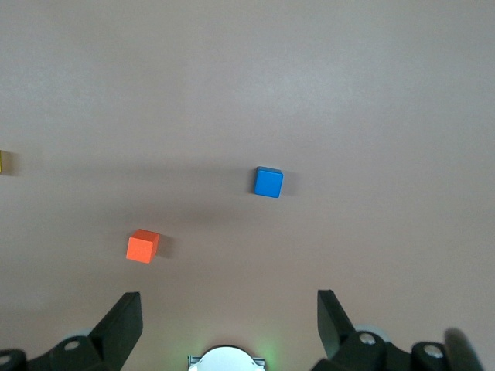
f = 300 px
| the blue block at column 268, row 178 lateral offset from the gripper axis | 5.2 centimetres right |
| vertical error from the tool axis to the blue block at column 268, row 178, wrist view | 2.7 centimetres up |
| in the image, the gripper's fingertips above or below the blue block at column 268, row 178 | below |
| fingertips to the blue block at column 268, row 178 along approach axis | 42.7 centimetres |
